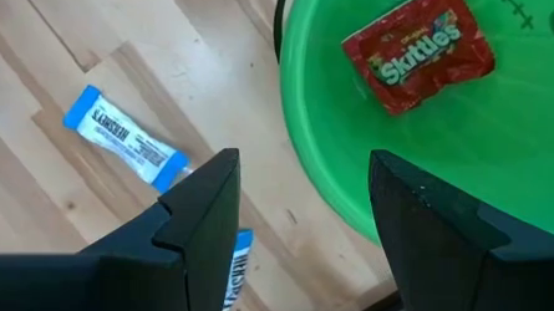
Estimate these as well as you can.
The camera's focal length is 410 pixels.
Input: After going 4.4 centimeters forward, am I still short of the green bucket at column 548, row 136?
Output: yes
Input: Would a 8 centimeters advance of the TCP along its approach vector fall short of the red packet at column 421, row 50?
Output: yes
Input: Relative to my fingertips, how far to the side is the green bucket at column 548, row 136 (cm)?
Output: 13 centimeters to the right
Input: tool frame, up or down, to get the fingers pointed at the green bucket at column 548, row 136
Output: down
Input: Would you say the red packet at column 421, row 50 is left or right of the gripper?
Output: right
